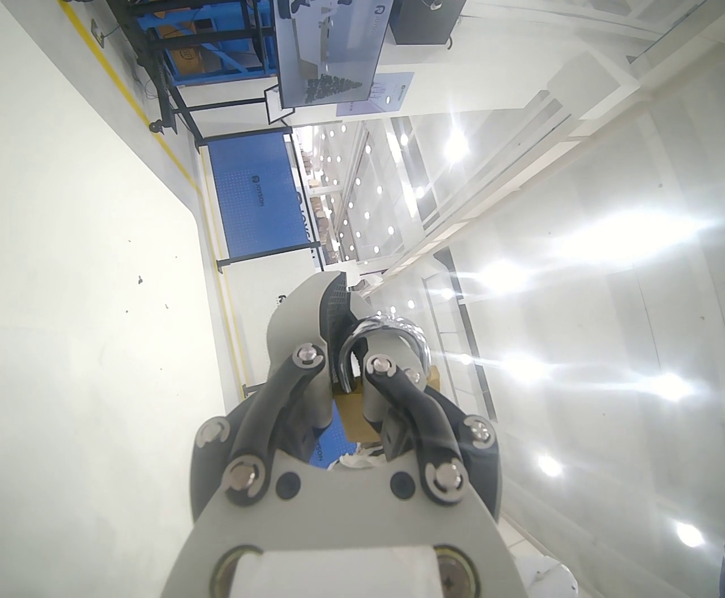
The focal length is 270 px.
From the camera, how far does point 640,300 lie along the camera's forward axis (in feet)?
11.72

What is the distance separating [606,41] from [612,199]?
224.7 centimetres

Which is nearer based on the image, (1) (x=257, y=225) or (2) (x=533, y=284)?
(1) (x=257, y=225)

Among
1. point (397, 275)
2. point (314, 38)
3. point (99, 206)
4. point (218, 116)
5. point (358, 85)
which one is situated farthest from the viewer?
point (397, 275)

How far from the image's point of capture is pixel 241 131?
3.20 m

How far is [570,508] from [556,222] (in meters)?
5.19

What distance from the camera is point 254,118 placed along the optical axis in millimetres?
3056

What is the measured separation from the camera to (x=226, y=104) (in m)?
2.54

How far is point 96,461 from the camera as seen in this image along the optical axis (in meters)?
0.22

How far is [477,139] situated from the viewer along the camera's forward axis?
193.35 inches

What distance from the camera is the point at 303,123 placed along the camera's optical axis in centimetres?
328.7

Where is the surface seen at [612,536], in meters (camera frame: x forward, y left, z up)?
(4.017, -4.424, -4.052)

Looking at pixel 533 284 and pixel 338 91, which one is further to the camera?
pixel 533 284

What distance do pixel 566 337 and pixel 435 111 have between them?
4.10 meters

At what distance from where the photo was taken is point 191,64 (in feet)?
7.29

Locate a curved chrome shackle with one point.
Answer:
(388, 323)

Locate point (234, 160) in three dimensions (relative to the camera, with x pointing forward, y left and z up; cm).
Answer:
(320.6, 141.7, 166.1)

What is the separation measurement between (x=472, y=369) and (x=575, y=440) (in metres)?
2.13
